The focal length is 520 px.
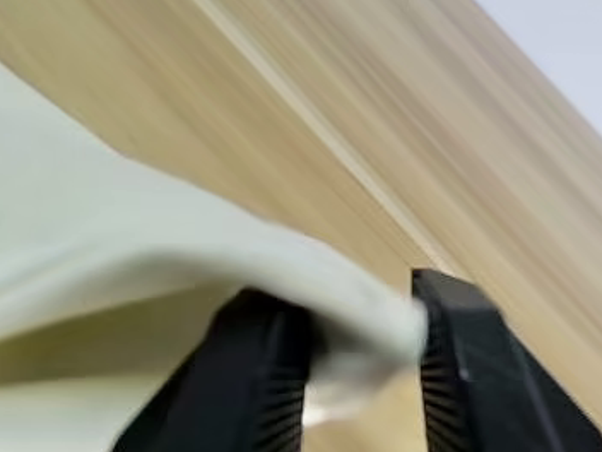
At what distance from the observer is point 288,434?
0.069 meters

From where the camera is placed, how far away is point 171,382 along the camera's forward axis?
0.213 ft

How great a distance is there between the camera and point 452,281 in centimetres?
8.1

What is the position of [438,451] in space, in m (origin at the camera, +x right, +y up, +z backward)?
(0.018, -0.030, -0.068)

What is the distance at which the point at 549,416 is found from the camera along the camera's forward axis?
6.1cm

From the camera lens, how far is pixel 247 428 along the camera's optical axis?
0.061m

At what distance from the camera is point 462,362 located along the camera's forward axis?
66 mm

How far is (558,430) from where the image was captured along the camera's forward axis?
6.0cm

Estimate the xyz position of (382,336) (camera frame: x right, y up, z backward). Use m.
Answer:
(0.012, -0.016, -0.074)

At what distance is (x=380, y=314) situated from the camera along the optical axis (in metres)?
0.074

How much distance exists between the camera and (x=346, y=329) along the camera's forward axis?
75mm
